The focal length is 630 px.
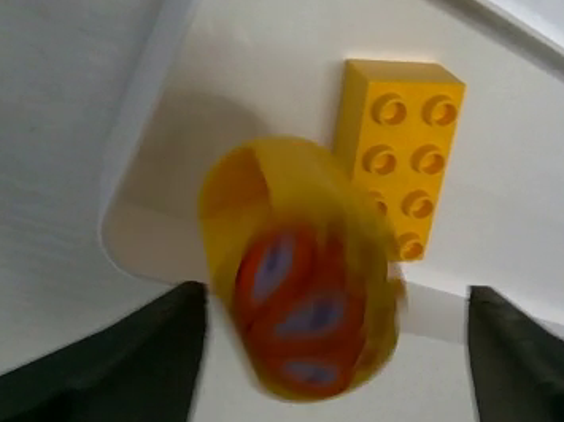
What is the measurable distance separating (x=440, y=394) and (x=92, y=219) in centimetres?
17.9

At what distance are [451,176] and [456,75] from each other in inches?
1.51

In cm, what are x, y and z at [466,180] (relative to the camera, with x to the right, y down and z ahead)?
(6.7, -1.1, 22.2)

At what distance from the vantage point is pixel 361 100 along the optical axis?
179 mm

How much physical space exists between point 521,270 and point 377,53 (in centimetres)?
12.1

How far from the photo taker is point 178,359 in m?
0.130

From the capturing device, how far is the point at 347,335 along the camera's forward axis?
12.6 cm

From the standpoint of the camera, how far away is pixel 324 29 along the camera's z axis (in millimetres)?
182

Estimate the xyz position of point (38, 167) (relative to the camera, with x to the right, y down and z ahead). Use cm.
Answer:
(-6.9, -1.2, 18.7)

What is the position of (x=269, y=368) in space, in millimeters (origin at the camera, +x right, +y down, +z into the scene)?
(-2, 33, 131)

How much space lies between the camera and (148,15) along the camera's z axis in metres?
0.172

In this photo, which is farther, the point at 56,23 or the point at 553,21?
the point at 553,21

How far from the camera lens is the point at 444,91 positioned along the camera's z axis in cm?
18.2

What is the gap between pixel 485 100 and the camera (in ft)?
0.676

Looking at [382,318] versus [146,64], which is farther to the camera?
[146,64]

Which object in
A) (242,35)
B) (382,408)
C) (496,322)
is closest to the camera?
(496,322)

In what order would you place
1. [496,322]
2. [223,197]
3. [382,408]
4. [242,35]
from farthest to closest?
[382,408] > [242,35] > [223,197] > [496,322]

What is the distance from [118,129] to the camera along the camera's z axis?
17.7 centimetres

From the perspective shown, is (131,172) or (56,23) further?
(131,172)

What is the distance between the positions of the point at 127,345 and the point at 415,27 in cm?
13.0

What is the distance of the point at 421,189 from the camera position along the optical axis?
0.196 m

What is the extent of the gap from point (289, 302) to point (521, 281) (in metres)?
0.166

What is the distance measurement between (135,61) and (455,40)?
9.6 cm
